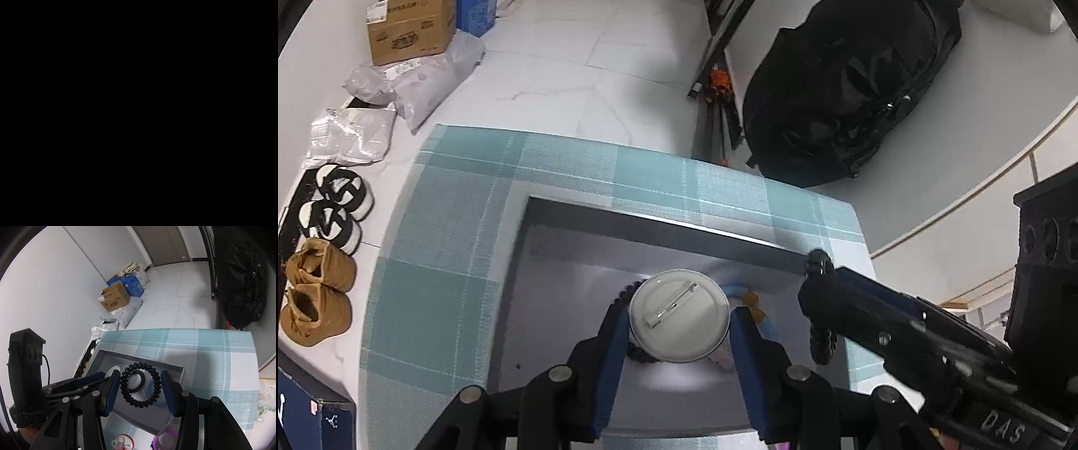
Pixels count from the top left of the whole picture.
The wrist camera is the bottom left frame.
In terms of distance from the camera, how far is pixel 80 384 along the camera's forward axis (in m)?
0.148

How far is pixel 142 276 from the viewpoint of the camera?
48.49 inches

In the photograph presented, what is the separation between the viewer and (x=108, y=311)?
109.7cm

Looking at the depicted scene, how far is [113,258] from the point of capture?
3.555ft

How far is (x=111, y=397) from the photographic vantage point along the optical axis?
78mm

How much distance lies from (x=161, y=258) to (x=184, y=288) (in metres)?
1.355

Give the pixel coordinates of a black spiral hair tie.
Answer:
[156,377]

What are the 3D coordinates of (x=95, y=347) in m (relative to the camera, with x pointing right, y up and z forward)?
(-0.454, -0.023, 0.992)

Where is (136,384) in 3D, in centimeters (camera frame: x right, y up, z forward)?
(-0.8, -7.8, 20.6)

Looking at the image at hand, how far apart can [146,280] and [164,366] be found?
152.5 centimetres

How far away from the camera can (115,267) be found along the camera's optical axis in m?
1.153

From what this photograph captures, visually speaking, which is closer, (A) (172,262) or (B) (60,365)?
(B) (60,365)

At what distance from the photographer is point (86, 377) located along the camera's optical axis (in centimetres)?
15.9

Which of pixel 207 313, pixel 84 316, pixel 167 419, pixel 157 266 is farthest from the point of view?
pixel 157 266

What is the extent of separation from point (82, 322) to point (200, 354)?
105.9 cm

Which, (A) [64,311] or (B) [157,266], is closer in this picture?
(A) [64,311]

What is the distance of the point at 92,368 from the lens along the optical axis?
0.210m

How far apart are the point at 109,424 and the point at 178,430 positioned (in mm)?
144

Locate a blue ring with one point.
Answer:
[151,385]
